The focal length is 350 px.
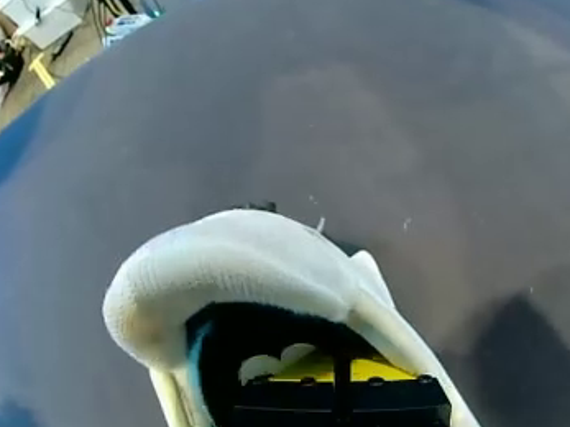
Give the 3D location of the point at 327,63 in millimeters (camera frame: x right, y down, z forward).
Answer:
(24, -94, 203)

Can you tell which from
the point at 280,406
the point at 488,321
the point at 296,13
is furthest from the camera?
the point at 296,13

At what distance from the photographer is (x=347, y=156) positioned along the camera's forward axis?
0.602 ft

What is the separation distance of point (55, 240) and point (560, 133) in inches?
13.68

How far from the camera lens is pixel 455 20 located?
0.645 feet

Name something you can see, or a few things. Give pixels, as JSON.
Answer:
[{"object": "shoe", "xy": [234, 270]}]

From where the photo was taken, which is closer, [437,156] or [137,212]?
[437,156]

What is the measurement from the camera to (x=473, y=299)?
15.1 centimetres

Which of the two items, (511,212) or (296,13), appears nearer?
(511,212)

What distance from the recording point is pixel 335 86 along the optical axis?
0.20m

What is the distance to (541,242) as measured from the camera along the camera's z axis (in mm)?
149

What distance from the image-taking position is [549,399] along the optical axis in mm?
125

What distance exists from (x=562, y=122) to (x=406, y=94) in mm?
107

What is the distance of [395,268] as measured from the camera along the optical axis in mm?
163

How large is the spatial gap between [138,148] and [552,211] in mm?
257

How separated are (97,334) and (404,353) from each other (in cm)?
18.3

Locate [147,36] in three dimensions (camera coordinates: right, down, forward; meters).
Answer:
(-0.120, -0.143, 0.246)

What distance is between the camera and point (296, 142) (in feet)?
0.63
